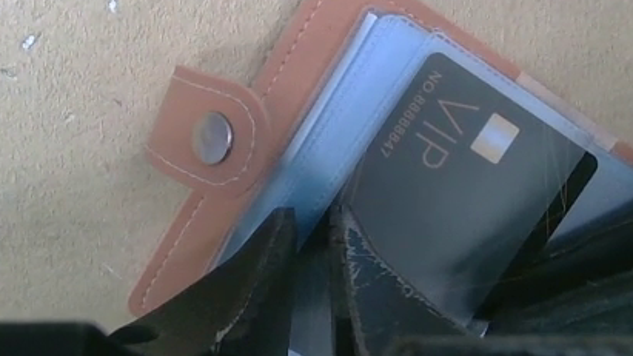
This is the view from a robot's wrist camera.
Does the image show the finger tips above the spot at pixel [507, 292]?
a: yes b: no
a
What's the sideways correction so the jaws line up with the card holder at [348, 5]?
Right by 0.4 inches.
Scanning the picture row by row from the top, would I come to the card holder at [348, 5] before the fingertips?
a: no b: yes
b
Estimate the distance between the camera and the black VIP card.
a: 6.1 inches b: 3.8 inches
a
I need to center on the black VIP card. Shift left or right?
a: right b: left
a
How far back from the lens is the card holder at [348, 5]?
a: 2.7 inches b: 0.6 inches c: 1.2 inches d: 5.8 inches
d
